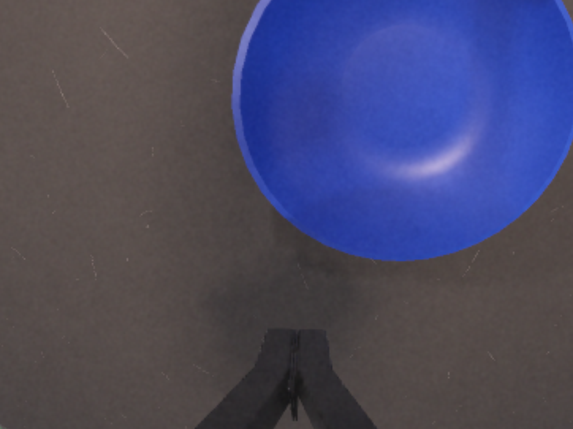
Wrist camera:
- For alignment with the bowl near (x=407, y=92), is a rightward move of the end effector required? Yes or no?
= yes
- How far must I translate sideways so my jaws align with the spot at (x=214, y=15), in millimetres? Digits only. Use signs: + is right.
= -40
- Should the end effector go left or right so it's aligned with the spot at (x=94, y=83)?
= left
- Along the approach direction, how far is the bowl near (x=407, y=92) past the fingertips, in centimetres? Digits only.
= 8.8
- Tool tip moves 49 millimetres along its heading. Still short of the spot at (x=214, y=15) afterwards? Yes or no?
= yes
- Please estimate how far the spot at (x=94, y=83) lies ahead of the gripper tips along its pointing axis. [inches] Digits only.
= 3.2
